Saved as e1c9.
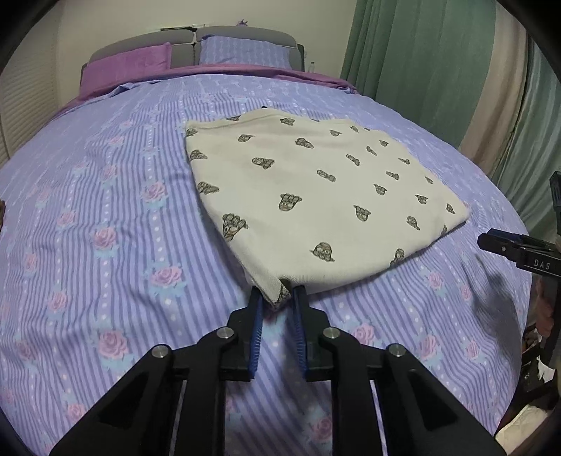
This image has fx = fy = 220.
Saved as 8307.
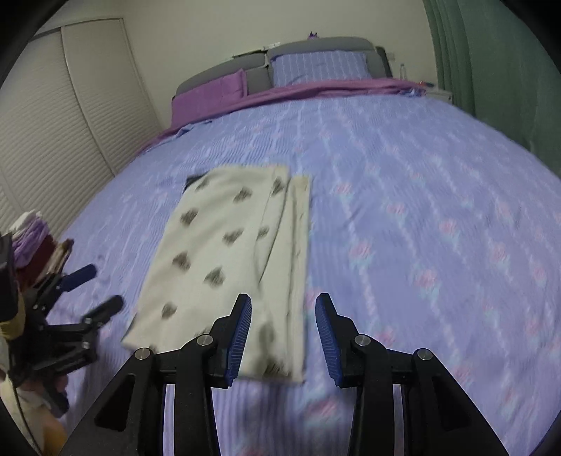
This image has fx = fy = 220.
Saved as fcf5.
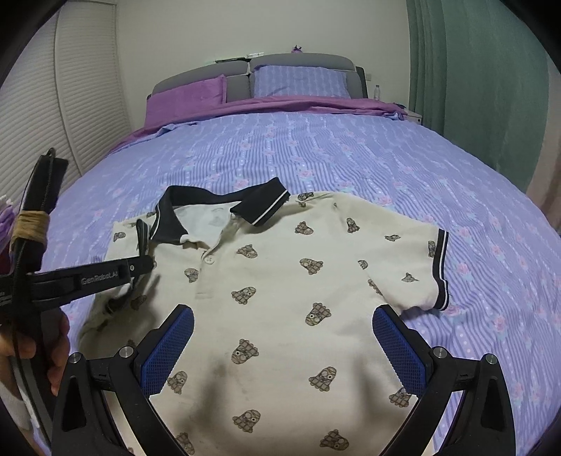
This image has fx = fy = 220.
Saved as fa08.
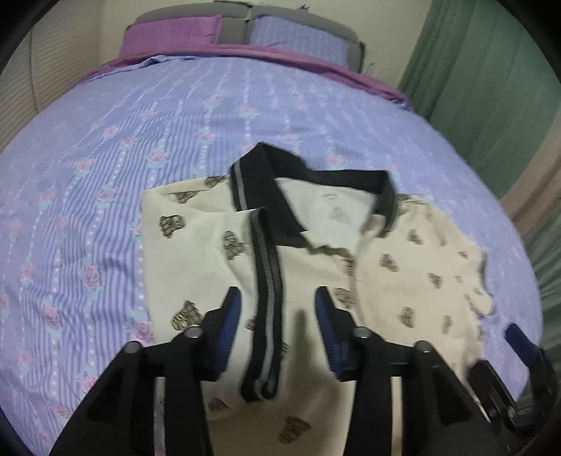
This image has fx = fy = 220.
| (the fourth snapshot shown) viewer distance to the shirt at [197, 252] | 5.7 inches. |
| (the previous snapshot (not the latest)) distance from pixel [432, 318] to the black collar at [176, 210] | 13.8 inches. |
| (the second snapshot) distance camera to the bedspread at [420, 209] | 7.9 inches. |
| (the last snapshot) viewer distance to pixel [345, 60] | 43.8 inches. |
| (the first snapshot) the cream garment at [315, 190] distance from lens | 7.4 inches. |
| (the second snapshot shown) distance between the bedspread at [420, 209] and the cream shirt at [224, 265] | 8.4 inches. |
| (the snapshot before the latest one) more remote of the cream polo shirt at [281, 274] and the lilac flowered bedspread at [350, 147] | The lilac flowered bedspread. |
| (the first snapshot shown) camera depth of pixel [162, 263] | 5.2 inches. |
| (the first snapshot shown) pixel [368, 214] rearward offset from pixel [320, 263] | 2.1 inches. |
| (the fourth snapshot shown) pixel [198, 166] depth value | 7.8 inches. |
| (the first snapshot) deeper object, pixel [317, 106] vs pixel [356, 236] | Pixel [317, 106]. |
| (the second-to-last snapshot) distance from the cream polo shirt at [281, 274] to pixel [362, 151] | 13.6 inches. |
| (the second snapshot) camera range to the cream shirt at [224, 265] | 7.9 inches. |
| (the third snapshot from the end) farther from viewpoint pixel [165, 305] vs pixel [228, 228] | Pixel [228, 228]. |
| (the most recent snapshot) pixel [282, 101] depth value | 12.8 inches. |
